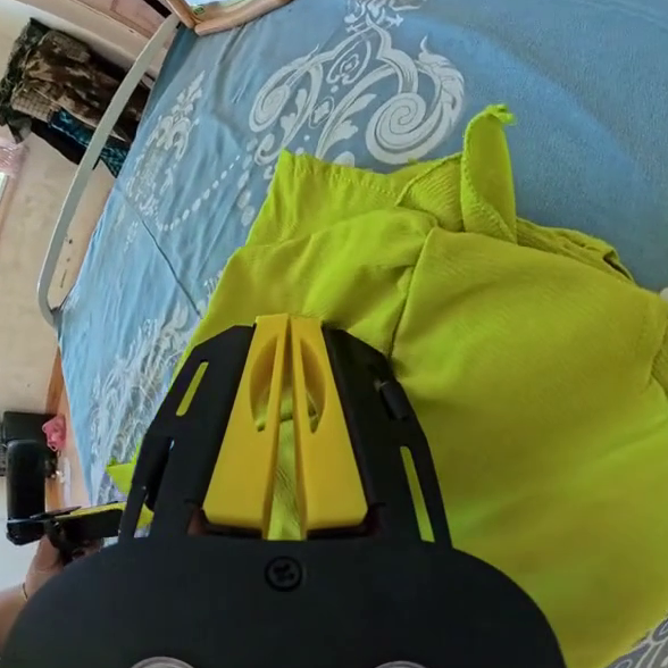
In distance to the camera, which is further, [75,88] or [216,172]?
[75,88]

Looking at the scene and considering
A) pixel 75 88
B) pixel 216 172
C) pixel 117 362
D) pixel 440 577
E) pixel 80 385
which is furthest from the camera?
pixel 75 88

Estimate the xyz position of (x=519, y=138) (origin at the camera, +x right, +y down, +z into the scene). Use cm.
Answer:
(10.7, -10.5, 14.1)

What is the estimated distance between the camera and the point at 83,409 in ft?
1.49

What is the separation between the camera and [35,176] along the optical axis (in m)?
1.58

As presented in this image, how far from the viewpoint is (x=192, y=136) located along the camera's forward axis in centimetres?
37.7

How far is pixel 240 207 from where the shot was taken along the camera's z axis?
0.904ft

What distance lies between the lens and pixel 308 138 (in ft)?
0.78

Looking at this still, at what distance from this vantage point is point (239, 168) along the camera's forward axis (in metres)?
0.29

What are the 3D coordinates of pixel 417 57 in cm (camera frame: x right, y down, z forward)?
(7.2, -20.7, 18.5)

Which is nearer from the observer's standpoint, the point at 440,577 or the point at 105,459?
the point at 440,577

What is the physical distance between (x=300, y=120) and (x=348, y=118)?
0.183 feet

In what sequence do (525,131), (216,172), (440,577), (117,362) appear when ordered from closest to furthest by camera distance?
(440,577) < (525,131) < (216,172) < (117,362)

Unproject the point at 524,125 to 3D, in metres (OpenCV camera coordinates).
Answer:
(0.111, -0.114, 0.140)

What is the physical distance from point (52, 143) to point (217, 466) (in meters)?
2.60

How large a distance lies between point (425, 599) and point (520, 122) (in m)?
0.21

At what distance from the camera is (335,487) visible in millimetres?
66

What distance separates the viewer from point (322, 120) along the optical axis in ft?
0.76

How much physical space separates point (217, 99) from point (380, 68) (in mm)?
277

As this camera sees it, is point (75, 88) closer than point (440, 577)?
No

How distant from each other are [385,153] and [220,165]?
0.21 m

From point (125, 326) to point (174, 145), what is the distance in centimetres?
29.8

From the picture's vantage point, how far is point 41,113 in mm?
990
